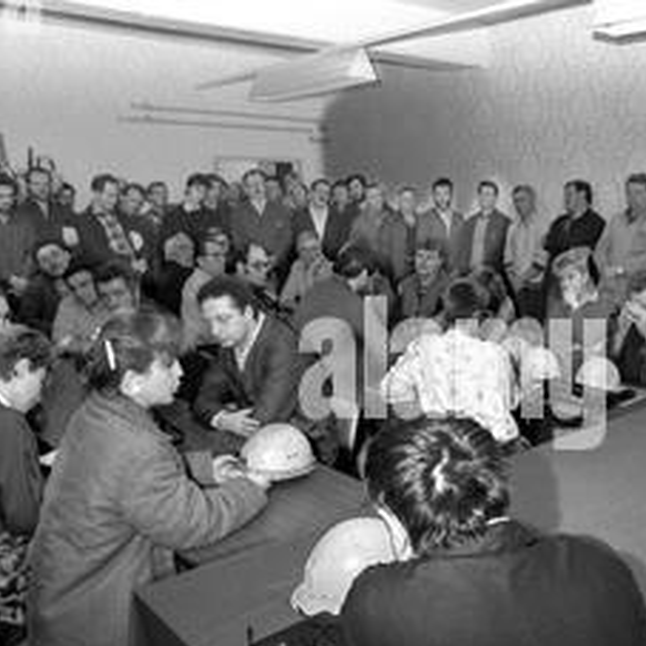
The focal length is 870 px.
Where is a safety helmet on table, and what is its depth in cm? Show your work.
Position in the image: (342, 562)
Opposite edges: (297, 607), (382, 522)
Span in the image = sqrt((382 - 297)^2 + (607 - 522)^2) = 120 px
Real span ≈ 23.4 cm
Depth = focal length * real span / span in the image = 870 * 23.4 / 120 = 169.7 cm
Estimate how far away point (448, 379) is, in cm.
287.8
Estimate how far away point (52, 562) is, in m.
1.963
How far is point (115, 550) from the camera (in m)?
1.975
